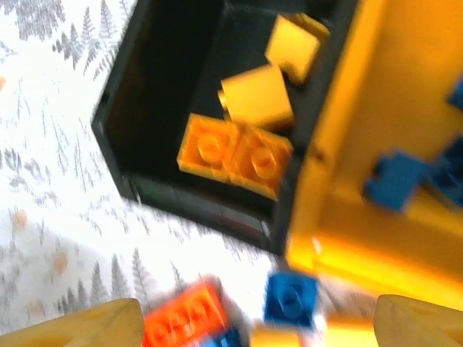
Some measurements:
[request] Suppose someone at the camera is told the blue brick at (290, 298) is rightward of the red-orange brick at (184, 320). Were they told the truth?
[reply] yes
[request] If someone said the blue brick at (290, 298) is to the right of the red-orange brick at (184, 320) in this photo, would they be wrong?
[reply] no
